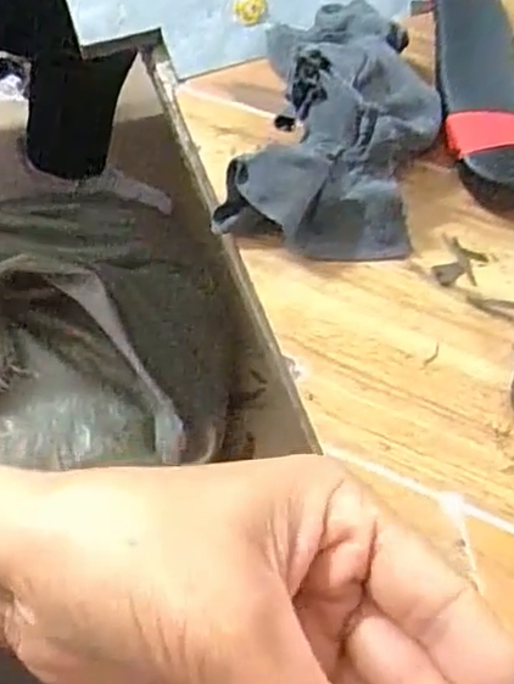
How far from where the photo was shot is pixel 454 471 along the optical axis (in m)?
0.263

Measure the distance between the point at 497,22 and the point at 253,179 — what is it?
0.139 m

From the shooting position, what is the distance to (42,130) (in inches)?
42.40

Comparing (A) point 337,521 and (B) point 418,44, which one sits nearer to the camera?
(A) point 337,521

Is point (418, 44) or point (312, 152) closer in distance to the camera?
point (312, 152)

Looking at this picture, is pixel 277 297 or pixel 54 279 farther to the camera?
pixel 54 279

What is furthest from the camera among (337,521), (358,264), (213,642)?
(358,264)

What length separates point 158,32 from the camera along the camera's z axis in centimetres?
38.5

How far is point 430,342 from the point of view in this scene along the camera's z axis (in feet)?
0.937

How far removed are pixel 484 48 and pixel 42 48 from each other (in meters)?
0.745

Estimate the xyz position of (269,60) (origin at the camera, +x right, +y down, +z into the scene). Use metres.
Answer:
(0.006, -0.134, 0.356)

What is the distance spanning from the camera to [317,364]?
0.285m

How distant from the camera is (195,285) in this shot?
95.0 centimetres

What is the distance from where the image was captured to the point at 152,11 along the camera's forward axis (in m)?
0.384

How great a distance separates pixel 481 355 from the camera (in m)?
0.283

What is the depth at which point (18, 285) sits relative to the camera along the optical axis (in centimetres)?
83.9

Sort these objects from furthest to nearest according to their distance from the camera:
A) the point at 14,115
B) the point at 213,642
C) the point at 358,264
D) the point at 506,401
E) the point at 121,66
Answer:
the point at 14,115
the point at 121,66
the point at 358,264
the point at 506,401
the point at 213,642

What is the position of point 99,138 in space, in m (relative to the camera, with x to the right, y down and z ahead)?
(-0.230, -0.297, 1.075)

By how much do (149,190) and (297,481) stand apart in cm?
102.4

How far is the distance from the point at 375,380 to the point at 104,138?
35.19 inches

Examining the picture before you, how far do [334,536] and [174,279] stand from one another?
79.9 cm

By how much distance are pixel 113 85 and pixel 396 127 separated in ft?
2.496

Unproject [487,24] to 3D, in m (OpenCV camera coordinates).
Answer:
(0.101, -0.140, 0.338)
